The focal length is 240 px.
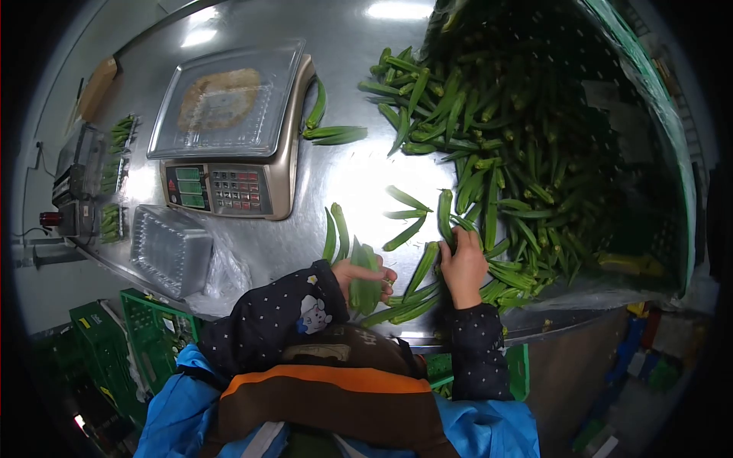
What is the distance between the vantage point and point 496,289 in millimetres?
433

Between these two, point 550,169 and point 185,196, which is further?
point 185,196

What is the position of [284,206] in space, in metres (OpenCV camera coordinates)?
(-0.151, -0.032, 0.400)

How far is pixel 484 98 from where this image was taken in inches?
14.03

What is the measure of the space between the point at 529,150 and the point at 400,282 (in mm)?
357

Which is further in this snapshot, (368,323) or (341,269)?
(368,323)

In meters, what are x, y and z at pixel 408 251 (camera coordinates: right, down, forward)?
(0.076, 0.052, 0.444)

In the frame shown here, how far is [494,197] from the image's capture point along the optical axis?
1.322 feet

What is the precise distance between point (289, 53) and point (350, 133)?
206mm

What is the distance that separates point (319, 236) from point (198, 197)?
0.281 meters

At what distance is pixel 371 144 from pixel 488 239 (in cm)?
29.9

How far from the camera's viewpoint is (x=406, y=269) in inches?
17.42

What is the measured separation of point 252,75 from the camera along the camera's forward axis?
12.91 inches

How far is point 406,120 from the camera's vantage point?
0.417m

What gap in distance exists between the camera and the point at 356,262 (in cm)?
35.1

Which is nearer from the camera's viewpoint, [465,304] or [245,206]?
[465,304]

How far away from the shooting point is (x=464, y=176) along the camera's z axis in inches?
16.39

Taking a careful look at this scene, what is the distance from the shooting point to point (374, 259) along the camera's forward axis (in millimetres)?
361

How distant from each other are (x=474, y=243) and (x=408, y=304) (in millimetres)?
167

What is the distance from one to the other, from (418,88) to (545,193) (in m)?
0.309

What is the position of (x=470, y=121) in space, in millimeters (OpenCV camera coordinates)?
(181, -182, 361)
